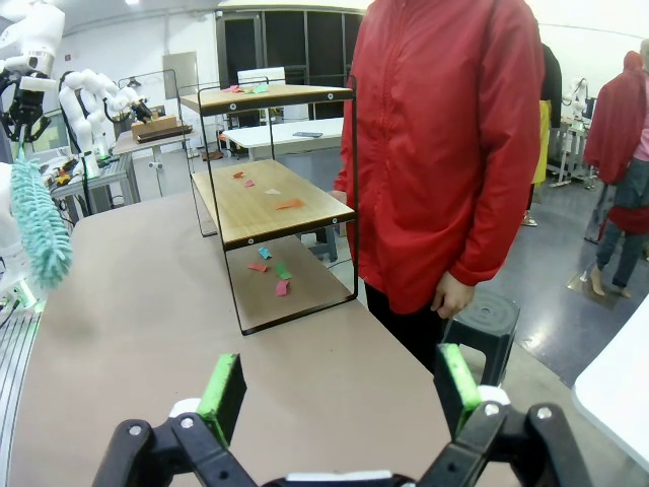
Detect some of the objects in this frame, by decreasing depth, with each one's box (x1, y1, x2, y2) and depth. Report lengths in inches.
- cardboard box: [131, 116, 177, 141], 91.9 in
- white table: [222, 118, 343, 161], 82.5 in
- red jacket: [584, 52, 647, 185], 53.6 in
- gray plastic stool: [443, 290, 520, 386], 45.4 in
- red paper scrap: [276, 281, 290, 297], 25.8 in
- red paper scrap: [276, 199, 304, 210], 23.1 in
- three-tier wooden shelf: [181, 78, 359, 335], 22.3 in
- red jacket: [352, 0, 544, 314], 19.2 in

